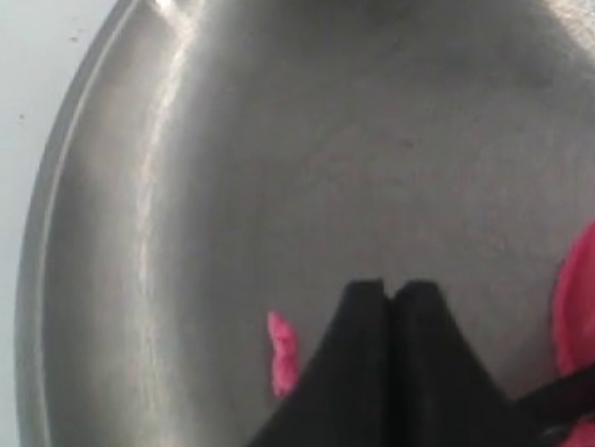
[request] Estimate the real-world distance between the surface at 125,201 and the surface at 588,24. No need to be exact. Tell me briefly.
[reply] Estimated: 10 centimetres.
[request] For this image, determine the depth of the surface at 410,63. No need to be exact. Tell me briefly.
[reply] Maybe 18 centimetres.
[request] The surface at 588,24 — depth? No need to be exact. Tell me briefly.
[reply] About 19 centimetres.
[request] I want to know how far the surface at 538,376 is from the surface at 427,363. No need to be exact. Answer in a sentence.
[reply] The distance is about 6 centimetres.
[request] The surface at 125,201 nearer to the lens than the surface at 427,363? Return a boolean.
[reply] False
